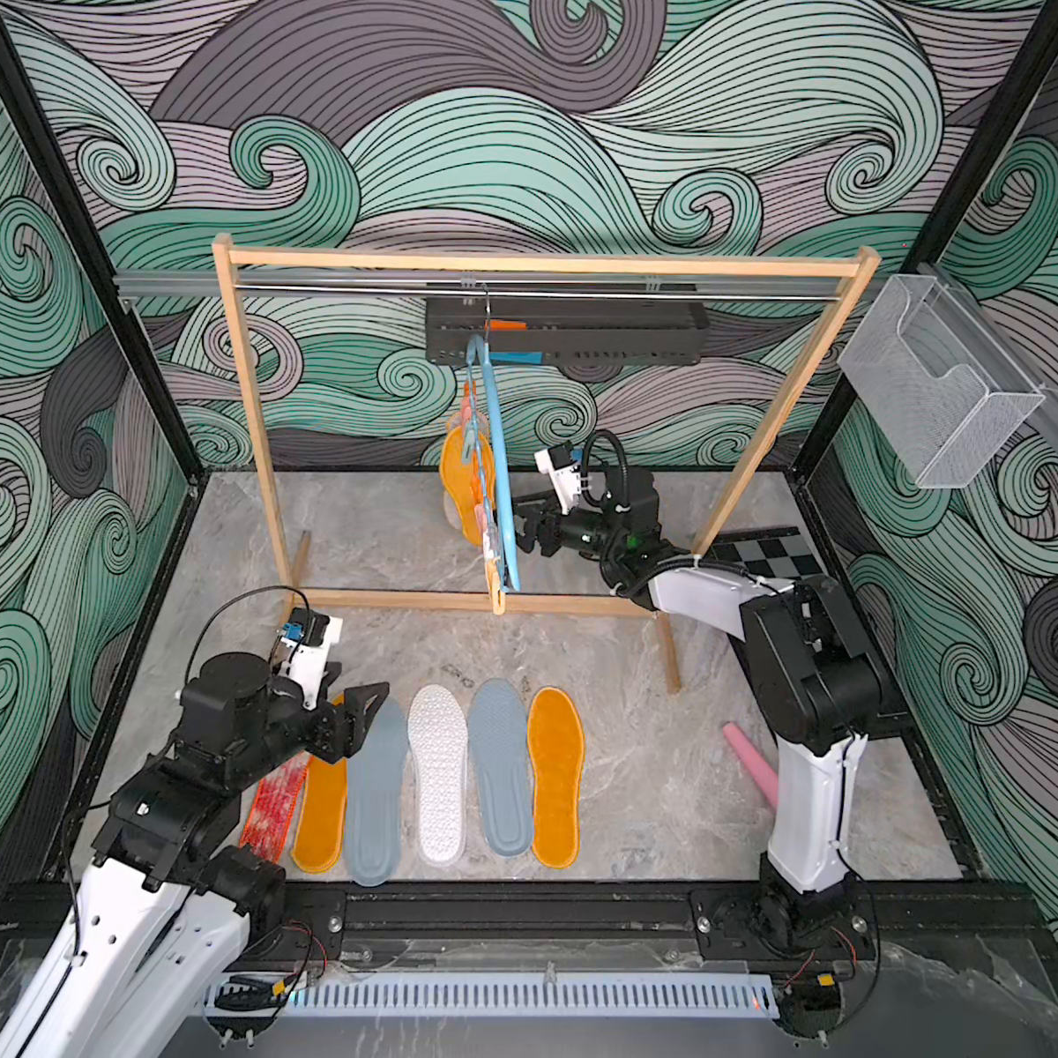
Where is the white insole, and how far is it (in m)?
(438, 733), 0.897 m
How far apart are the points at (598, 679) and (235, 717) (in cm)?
58.4
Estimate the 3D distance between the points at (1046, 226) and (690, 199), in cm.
40.8
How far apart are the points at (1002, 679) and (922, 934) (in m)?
0.328
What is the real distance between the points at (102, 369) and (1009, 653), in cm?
132.4
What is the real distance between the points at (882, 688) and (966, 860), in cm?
48.4
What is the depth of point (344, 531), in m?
1.153
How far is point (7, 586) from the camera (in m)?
0.780
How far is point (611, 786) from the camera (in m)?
0.863
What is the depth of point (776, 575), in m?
1.030
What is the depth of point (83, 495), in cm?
93.6
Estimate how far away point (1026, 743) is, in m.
0.789
